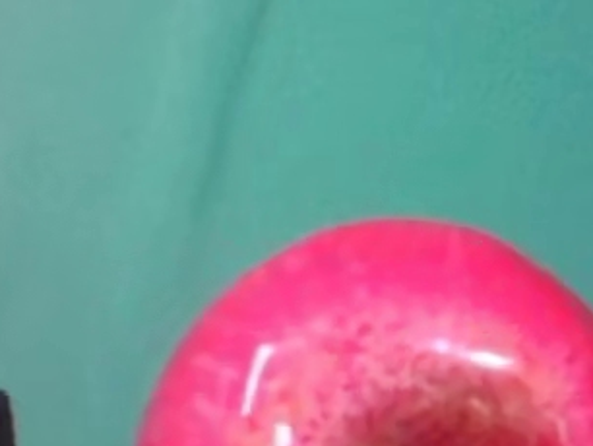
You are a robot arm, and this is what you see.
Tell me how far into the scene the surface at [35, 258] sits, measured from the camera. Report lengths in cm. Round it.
20
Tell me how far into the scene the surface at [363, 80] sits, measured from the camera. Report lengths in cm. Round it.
20
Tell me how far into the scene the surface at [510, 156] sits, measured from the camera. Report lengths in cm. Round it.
19
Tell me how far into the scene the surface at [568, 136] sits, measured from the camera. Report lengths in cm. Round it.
19
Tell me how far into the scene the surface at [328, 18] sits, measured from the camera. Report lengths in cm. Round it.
20
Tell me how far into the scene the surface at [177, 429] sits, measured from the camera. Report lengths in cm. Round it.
12
